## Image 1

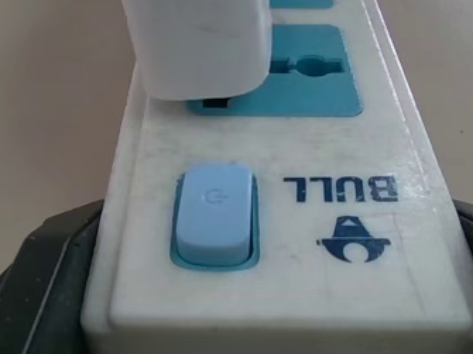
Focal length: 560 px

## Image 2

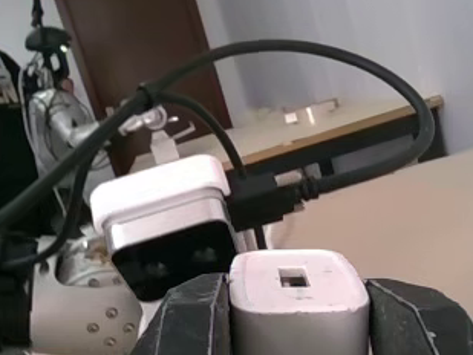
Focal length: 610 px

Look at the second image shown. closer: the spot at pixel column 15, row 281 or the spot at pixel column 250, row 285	The spot at pixel column 250, row 285
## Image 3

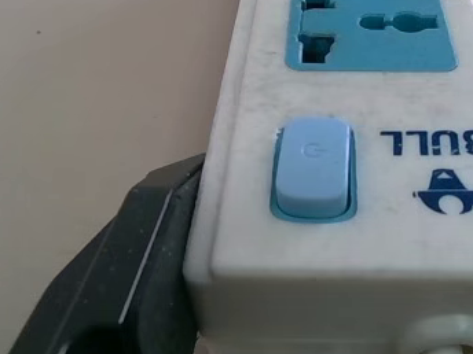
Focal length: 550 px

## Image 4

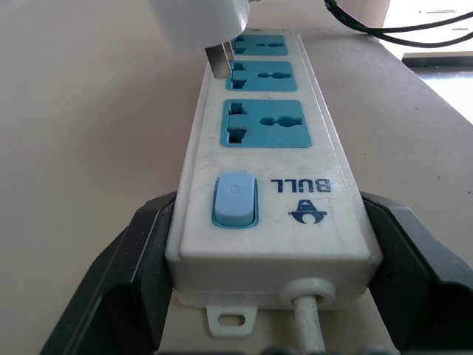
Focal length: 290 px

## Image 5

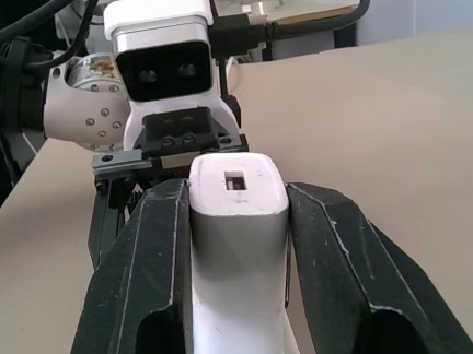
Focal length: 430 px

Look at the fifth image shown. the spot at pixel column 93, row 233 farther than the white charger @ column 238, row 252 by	10 cm
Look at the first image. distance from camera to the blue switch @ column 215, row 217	8 cm
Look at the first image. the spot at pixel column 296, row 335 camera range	7 cm
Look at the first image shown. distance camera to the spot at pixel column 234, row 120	10 cm
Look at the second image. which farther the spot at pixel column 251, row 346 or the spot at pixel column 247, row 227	The spot at pixel column 247, row 227
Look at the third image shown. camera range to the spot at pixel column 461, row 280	7 cm
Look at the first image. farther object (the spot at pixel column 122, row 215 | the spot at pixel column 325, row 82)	The spot at pixel column 325, row 82
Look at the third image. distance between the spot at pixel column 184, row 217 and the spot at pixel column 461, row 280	4 cm
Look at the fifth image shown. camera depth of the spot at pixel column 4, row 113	26 cm
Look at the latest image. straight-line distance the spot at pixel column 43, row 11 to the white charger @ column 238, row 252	15 cm
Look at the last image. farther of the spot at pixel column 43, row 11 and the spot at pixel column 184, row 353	The spot at pixel column 43, row 11
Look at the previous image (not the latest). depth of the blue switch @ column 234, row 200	8 cm
